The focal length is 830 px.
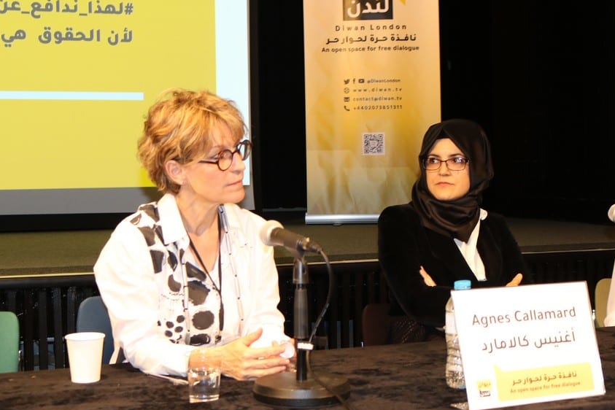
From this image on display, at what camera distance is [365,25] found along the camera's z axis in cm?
491

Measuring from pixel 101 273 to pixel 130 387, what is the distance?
1.16ft

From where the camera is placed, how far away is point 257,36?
4.42 metres

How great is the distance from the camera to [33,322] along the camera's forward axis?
11.5ft

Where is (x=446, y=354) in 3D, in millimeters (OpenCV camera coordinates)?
(320, 344, 1918)

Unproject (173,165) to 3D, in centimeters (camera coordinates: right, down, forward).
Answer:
(-32, -9, 201)

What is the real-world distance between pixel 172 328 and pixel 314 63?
3.21 meters

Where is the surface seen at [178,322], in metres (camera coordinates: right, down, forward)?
(-0.30, 0.28, 1.95)

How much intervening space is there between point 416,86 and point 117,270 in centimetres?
339

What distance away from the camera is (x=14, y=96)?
3.96 m

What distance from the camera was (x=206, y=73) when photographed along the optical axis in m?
4.22

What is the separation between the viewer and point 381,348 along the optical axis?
6.51 ft

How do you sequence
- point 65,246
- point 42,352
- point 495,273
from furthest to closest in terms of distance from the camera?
point 65,246
point 42,352
point 495,273

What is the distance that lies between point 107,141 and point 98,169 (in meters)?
0.15

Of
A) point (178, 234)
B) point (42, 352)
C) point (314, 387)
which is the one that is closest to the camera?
point (314, 387)

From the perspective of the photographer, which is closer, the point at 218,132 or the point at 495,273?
the point at 218,132

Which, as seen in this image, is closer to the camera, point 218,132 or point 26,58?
point 218,132

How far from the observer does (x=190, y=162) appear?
6.42ft

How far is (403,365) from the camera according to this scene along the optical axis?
5.88ft

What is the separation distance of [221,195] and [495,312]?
29.8 inches

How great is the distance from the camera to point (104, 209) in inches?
163

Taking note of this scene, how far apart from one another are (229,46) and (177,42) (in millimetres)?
274

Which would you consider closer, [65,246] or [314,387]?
[314,387]
